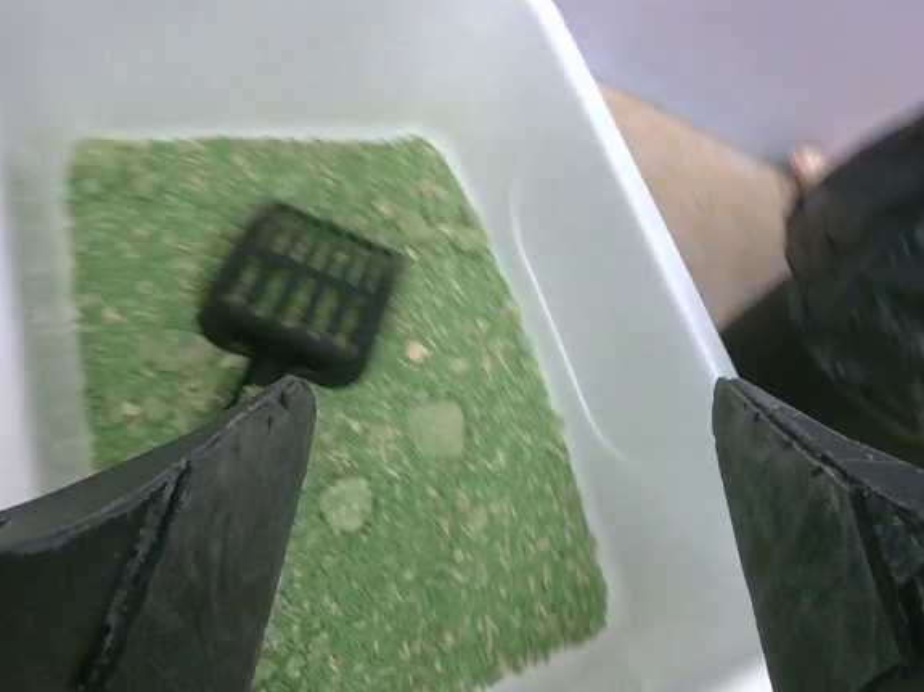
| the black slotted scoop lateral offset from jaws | Left 12.1 cm |
